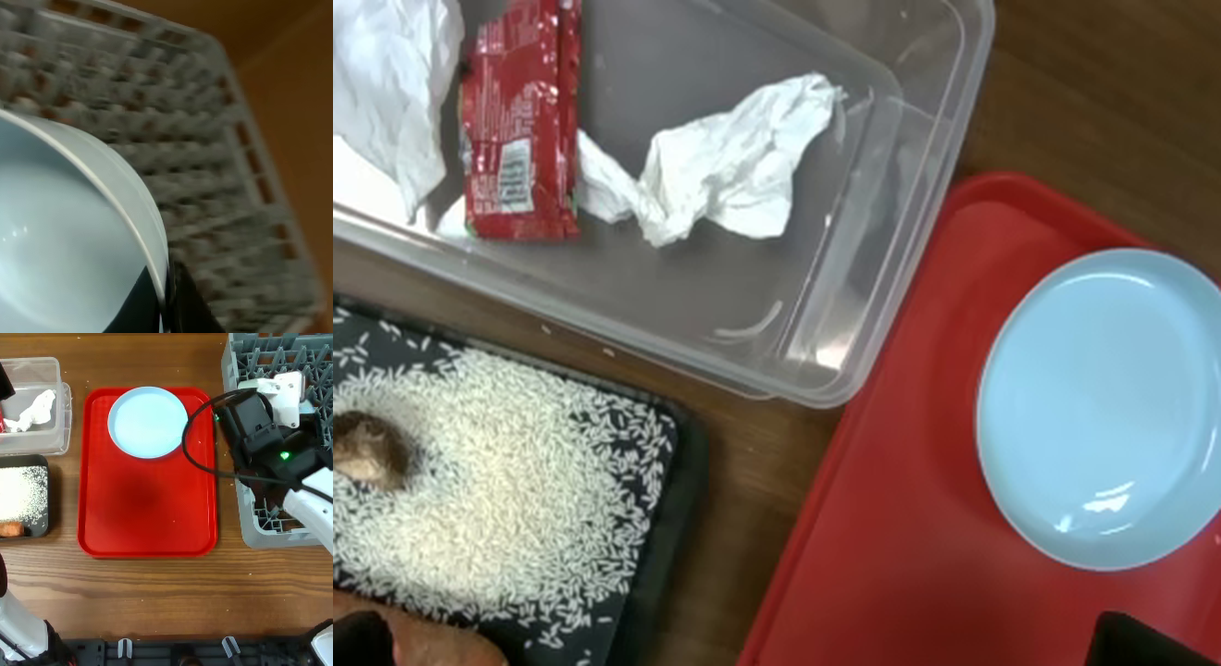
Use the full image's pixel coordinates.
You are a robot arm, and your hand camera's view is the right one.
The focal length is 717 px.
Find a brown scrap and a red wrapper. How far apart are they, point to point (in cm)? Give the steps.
Brown scrap: at (360, 447), depth ≈ 31.9 cm
Red wrapper: at (518, 119), depth ≈ 32.6 cm
Gap in the image plane ≈ 16.5 cm
Depth gap = 32.6 − 31.9 = 0.7 cm
Straight-line distance = √(gap in the image plane² + depth gap²) = √(16.5² + 0.7²) = 16.5 cm
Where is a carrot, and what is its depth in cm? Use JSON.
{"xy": [461, 664], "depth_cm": 33.3}
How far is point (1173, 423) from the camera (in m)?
0.43
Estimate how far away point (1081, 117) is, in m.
0.41
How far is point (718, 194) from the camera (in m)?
0.34
